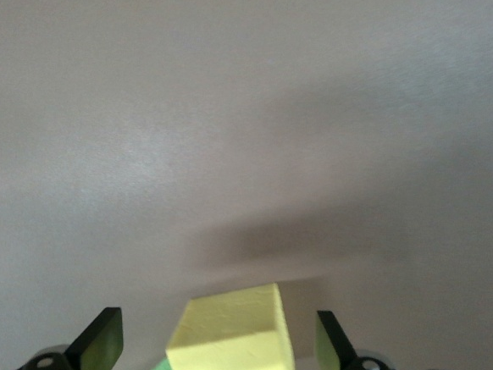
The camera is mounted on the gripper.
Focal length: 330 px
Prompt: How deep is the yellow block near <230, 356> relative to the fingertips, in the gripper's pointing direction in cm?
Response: 1.2

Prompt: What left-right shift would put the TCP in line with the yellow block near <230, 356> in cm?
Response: right 0.5

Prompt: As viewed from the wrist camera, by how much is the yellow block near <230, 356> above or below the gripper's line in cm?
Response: down 2.2

